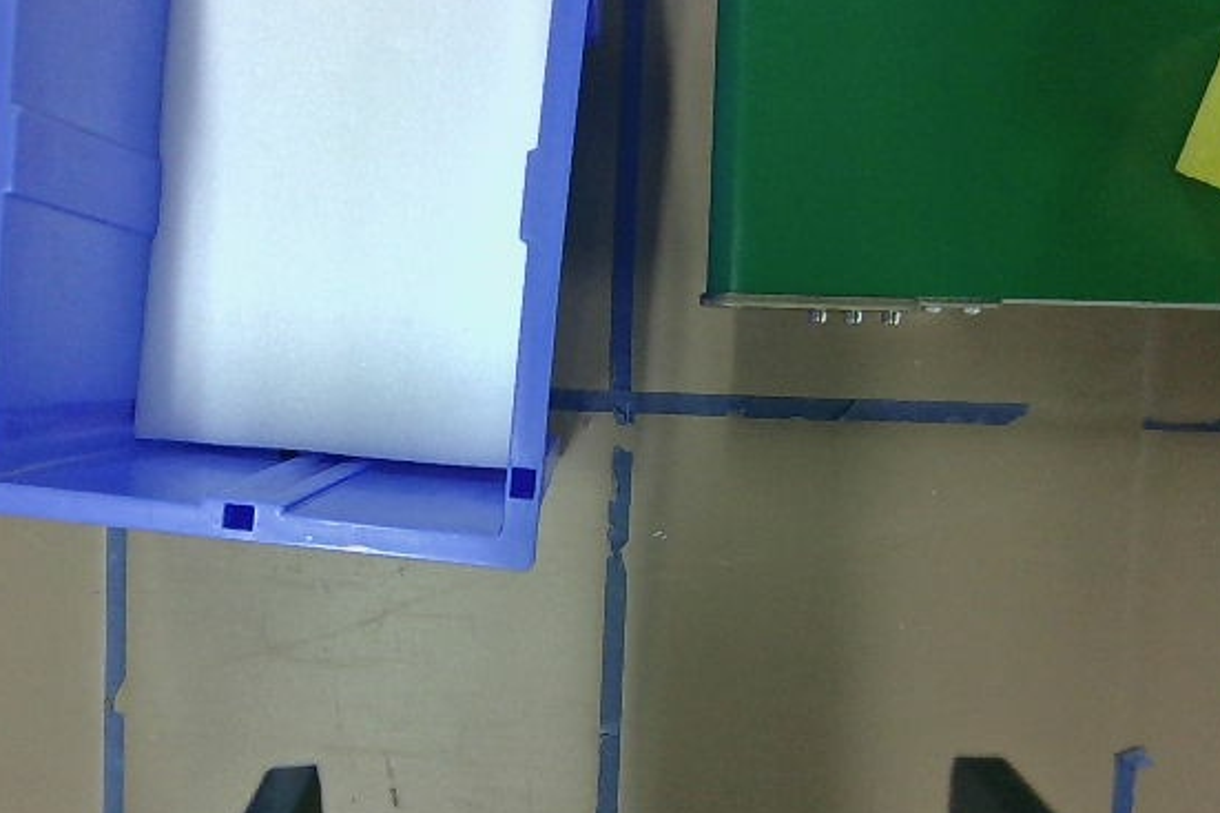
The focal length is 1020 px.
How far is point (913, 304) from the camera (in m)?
0.40
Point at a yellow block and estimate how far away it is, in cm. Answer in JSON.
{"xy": [1214, 160], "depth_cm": 38.3}
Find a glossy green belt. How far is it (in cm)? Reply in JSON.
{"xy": [957, 89], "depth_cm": 38.9}
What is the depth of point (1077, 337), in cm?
45.9
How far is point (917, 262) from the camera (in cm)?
39.1
